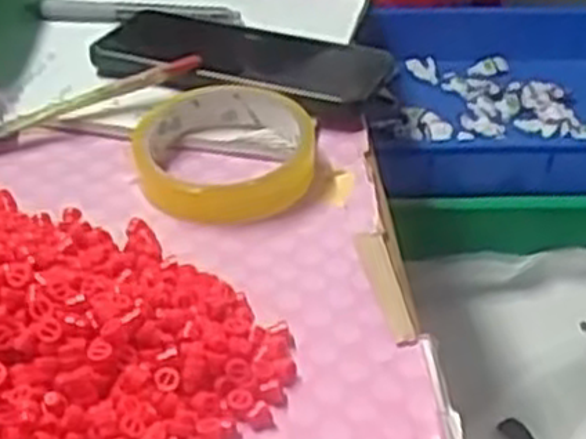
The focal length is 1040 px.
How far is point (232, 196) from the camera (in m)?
0.507
